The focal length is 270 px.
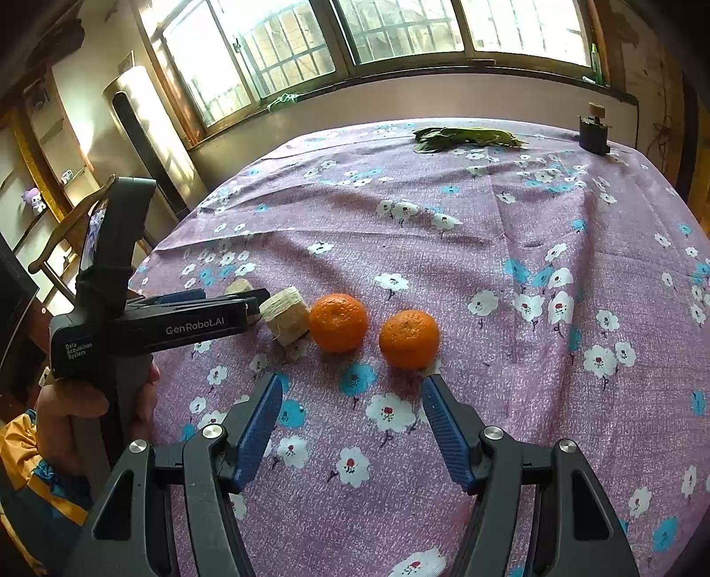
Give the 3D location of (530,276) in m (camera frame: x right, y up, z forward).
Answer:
(0.129, 0.022, 0.165)

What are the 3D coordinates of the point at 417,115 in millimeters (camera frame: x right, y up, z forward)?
(293, 849, 966)

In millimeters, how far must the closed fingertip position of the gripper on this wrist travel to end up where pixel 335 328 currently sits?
39

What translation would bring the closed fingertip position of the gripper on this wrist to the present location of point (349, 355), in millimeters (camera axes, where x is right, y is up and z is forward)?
(-2, 5, 43)

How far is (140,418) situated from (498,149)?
1.664 feet

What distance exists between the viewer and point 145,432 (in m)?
0.132

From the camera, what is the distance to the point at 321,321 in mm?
161

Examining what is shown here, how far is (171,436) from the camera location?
0.164 meters

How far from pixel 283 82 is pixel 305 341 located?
180.1 cm

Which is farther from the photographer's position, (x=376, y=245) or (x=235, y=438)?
(x=376, y=245)

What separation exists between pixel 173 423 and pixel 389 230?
10.02 inches

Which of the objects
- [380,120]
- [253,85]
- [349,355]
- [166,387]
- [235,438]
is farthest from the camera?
[253,85]

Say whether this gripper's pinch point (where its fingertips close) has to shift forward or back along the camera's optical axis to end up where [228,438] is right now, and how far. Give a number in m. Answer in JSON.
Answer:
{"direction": "back", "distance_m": 0.057}

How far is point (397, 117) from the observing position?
39.93 inches

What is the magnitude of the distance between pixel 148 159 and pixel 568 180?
6.959 ft

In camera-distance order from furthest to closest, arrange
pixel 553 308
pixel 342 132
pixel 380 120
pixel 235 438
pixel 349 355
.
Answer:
pixel 380 120
pixel 342 132
pixel 349 355
pixel 553 308
pixel 235 438

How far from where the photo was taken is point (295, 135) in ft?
4.186

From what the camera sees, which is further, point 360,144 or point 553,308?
point 360,144

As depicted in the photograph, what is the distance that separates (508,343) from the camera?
140 mm

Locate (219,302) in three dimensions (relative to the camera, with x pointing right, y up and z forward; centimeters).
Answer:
(-8.0, 0.2, 15.1)

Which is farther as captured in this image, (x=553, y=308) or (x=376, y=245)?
(x=376, y=245)

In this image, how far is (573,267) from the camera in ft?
0.434

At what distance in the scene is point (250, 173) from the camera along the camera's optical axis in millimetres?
533

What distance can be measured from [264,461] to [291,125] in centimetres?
157.0

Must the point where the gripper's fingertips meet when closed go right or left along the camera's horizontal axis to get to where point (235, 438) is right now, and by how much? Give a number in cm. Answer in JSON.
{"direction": "left", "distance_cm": 3.7}

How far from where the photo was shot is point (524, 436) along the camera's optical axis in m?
0.091

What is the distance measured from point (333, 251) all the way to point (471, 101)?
1104 mm
